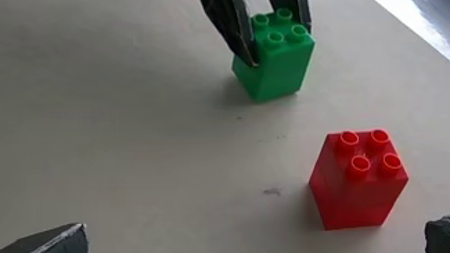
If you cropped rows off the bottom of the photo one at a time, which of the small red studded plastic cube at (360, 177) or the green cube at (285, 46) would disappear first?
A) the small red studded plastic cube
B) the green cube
A) the small red studded plastic cube

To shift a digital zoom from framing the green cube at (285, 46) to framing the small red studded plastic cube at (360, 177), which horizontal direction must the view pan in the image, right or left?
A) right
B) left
A) right

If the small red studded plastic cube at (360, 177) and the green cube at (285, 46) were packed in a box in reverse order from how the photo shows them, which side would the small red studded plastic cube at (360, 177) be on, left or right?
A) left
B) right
A) left

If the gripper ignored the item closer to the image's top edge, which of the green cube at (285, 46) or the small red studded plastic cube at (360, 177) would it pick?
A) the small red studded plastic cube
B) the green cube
A) the small red studded plastic cube

